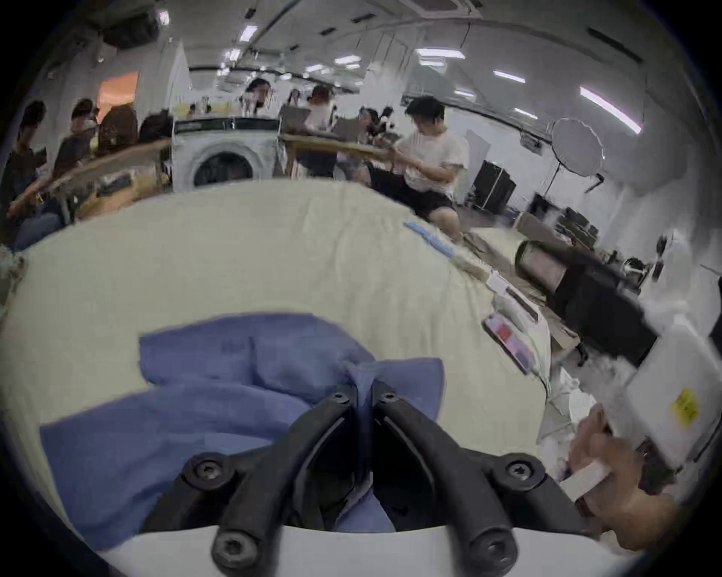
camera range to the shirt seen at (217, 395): 160 millimetres.
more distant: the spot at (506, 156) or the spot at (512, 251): The spot at (506, 156).
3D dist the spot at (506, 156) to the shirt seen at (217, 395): 6857 millimetres.
